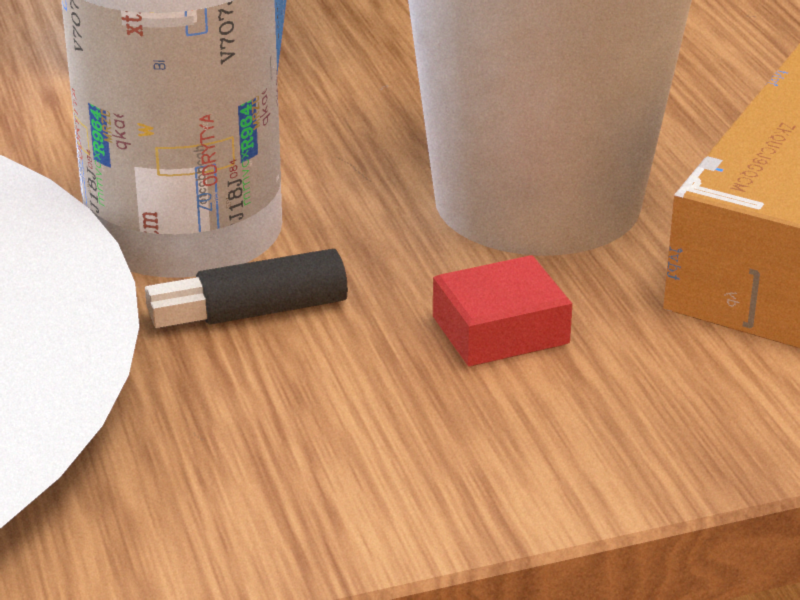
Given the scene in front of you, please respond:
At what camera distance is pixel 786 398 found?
511 mm

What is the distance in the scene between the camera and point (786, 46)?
0.686m

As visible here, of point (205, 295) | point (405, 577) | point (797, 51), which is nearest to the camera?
point (405, 577)

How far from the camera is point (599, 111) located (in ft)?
1.765

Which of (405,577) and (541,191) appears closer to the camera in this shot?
(405,577)

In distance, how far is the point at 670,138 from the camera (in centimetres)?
63.0

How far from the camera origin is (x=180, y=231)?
550mm

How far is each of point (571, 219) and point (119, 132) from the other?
13.4cm

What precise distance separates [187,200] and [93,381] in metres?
0.075

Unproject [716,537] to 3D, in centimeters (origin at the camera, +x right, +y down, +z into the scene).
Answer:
(7.8, 5.9, 47.3)

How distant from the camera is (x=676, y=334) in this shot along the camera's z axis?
0.536 m

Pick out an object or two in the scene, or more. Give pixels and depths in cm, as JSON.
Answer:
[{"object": "block", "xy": [501, 310], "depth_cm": 51.7}]

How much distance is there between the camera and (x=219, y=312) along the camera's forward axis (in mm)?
532

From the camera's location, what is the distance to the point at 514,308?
0.518 m

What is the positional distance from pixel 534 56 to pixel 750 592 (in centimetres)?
15.5

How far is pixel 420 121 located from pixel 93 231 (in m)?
0.136

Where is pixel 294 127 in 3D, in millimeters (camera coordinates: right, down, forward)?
(-35, -57, 635)

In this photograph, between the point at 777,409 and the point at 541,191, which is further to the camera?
the point at 541,191
